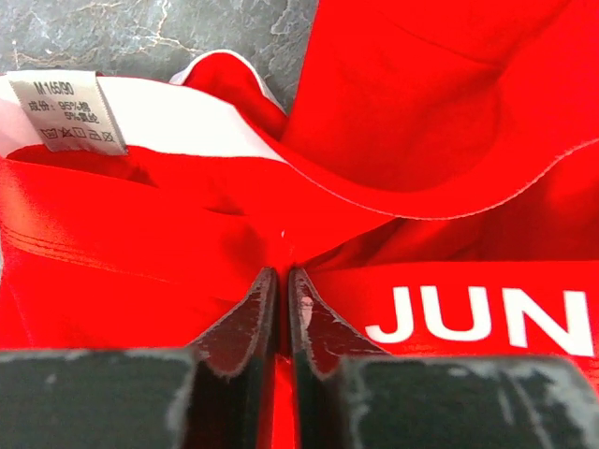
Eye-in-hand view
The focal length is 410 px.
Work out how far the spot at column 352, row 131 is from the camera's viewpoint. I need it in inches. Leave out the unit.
4.7
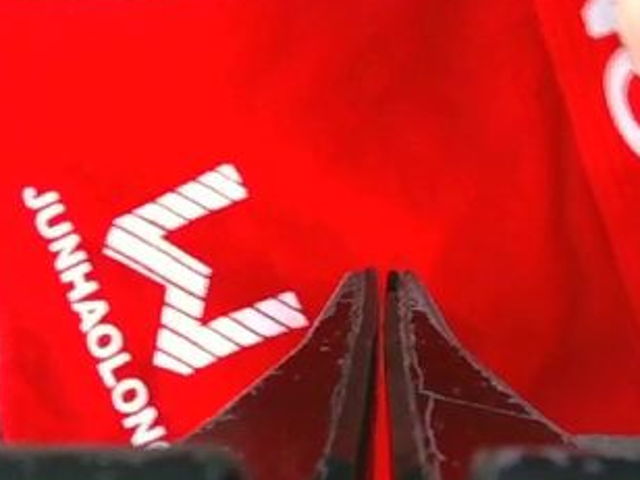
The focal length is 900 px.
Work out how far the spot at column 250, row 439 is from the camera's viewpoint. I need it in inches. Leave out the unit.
3.2
